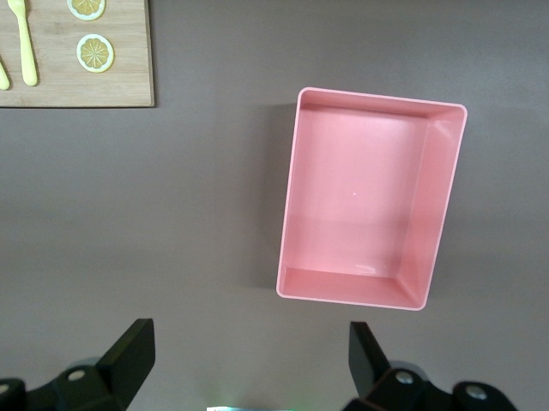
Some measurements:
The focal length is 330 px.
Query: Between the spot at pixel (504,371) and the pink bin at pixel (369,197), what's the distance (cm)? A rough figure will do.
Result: ~46 cm.
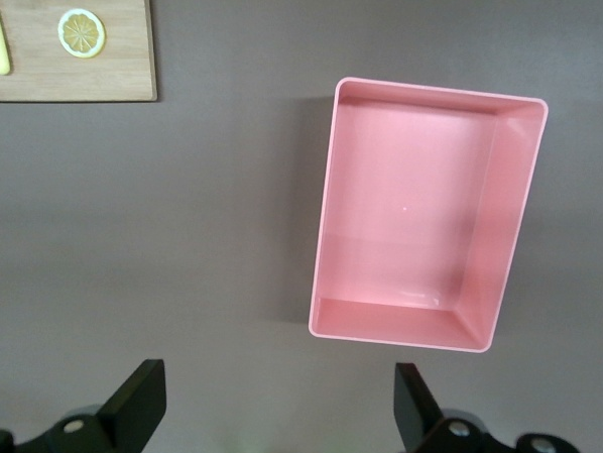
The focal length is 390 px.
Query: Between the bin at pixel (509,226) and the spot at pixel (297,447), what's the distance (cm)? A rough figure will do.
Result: ~51 cm.
